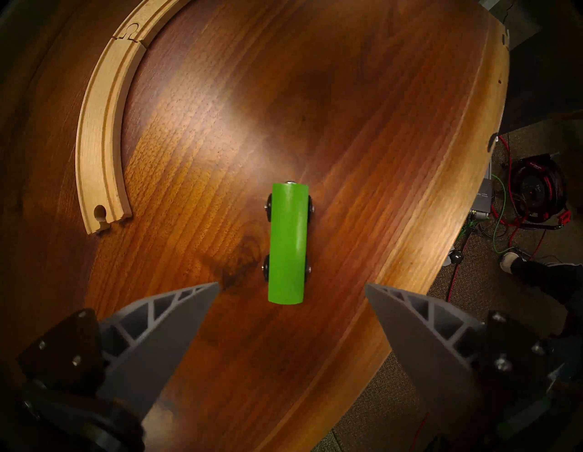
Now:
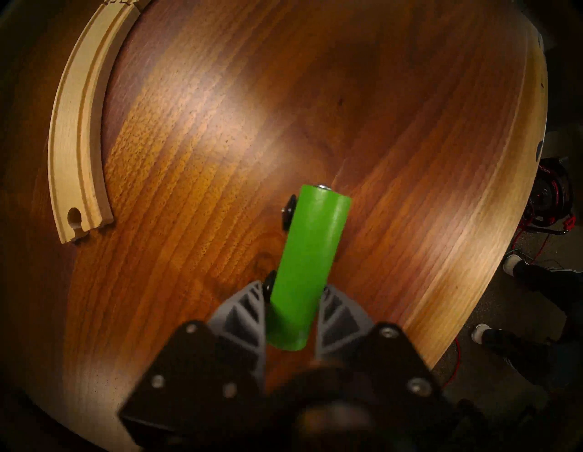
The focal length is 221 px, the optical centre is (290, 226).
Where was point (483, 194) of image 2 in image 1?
[429, 183]
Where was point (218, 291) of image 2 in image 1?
[214, 267]
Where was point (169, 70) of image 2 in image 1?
[173, 98]
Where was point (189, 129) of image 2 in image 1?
[190, 144]
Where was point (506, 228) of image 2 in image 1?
[457, 211]
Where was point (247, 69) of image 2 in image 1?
[232, 97]
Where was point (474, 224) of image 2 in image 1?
[423, 209]
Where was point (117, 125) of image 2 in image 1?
[134, 141]
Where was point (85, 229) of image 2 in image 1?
[109, 221]
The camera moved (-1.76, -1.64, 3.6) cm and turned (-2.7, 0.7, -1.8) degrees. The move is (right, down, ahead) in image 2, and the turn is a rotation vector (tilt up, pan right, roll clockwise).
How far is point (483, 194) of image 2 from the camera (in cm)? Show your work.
In image 1: (429, 183)
Lens distortion: too large to triangulate
Depth by eye ≈ 12.7 cm
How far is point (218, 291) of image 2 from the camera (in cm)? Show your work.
In image 1: (214, 267)
Lens distortion: small
Corrected for the turn = (214, 267) rotated by (2.7, -0.7, 1.8) degrees = (210, 254)
Disparity in y = 254 − 291 = -37 px
Pixels from centre = 254 − 226 = 28 px
Depth = (focal length × move down − pixels from centre × move ahead) / disparity = (221 × (-1.64) − 28 × 3.6) / (-37) = (-362.44 − 100.8) / (-37) = -463.24 / (-37) = 12.5 cm
